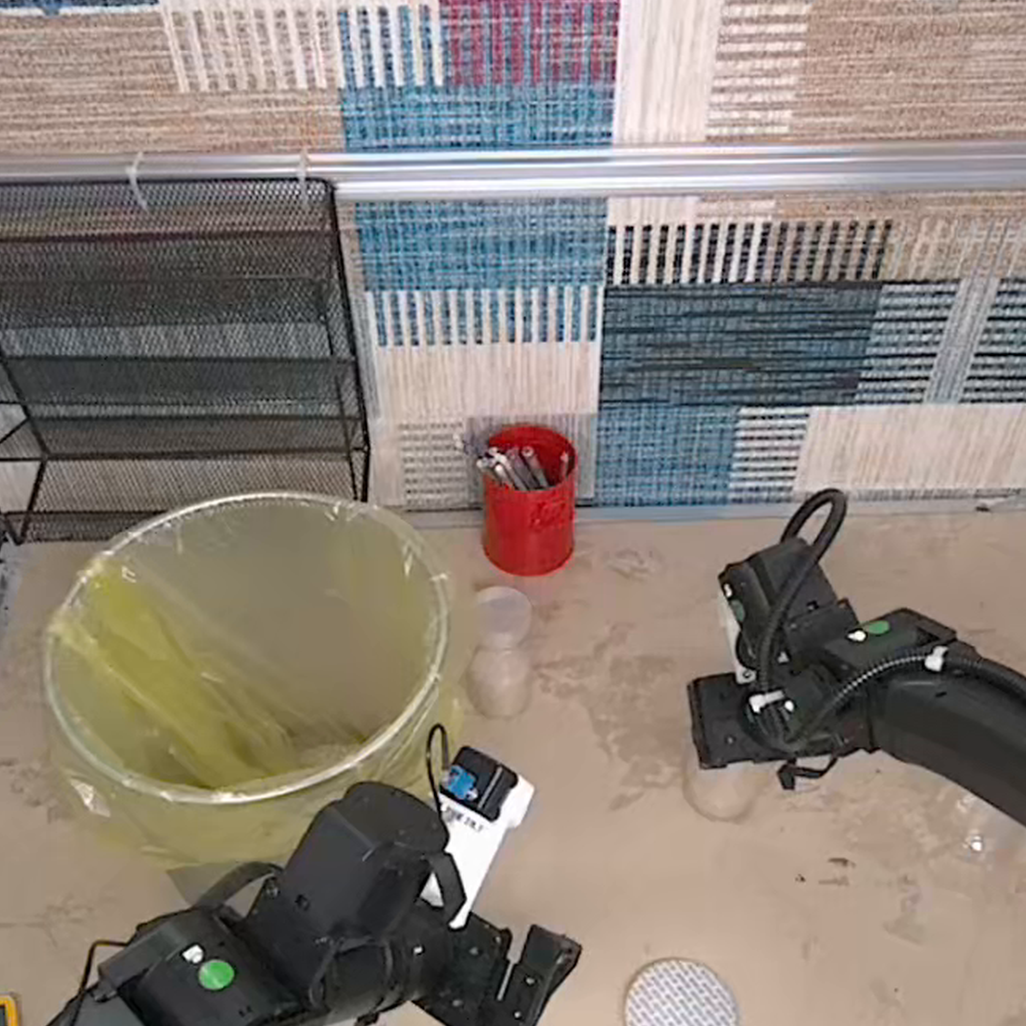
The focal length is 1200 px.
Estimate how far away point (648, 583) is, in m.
1.182
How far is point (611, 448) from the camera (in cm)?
121.7
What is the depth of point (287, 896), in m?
0.573
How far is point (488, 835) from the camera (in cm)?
67.2
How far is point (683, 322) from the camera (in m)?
1.102
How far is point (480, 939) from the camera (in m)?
0.660
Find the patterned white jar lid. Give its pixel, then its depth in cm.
(680, 1014), 89.3 cm
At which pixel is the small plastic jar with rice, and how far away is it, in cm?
(497, 678), 104.2 cm
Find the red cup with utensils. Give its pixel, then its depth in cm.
(528, 472), 105.8 cm
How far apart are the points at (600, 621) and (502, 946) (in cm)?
53.2
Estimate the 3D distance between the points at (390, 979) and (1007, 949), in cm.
55.2
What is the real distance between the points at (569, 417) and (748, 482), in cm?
20.9
